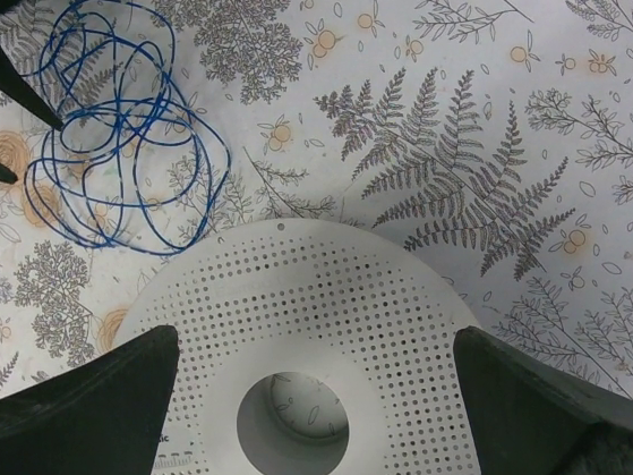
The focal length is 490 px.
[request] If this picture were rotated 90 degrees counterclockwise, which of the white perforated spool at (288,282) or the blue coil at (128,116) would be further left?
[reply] the blue coil
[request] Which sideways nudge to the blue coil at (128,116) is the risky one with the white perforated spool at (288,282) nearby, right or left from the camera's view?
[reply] right
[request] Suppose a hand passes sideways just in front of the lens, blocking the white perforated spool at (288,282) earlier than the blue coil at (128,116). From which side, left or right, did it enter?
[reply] right
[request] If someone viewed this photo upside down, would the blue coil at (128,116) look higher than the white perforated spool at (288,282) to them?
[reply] no
